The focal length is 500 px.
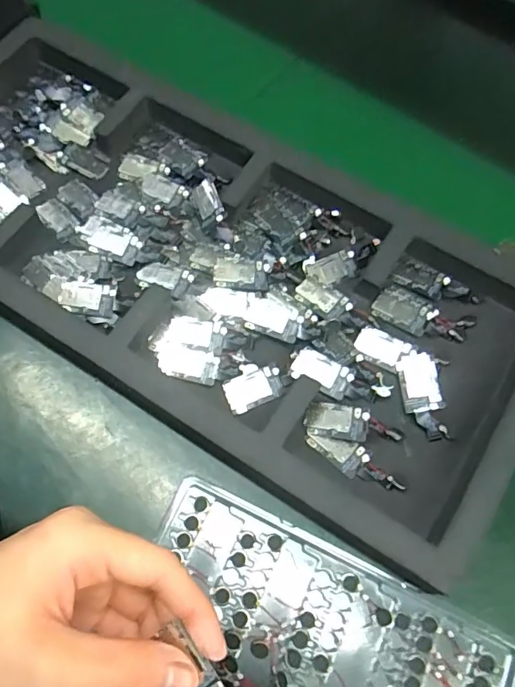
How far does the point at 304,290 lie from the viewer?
0.361m

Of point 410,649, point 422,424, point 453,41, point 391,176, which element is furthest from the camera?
point 453,41

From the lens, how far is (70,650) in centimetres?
18.3

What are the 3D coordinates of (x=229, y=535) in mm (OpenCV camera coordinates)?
(-18, 119, 304)

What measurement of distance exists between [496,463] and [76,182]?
35.3 centimetres

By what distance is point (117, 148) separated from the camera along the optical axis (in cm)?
39.6

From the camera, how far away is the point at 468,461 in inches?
12.92

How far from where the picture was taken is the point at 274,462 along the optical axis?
0.299 meters

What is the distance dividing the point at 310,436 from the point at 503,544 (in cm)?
13.1

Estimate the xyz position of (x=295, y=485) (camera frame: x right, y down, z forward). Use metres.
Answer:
(0.021, 0.085, 0.298)

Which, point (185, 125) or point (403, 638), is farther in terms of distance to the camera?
point (185, 125)

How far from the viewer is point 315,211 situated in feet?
1.279

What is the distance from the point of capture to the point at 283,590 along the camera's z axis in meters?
0.295

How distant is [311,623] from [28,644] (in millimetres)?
170

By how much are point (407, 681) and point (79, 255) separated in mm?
341

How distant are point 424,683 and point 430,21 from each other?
631mm

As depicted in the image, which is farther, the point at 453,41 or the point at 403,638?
the point at 453,41

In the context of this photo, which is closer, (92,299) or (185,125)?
(92,299)

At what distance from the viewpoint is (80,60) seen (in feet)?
1.347

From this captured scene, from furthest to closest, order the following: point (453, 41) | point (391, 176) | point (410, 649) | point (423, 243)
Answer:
point (453, 41) → point (391, 176) → point (423, 243) → point (410, 649)

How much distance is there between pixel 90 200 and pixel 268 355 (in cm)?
18.3

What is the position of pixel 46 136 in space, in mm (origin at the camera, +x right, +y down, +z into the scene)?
(-167, -162, 390)

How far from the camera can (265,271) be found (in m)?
0.362
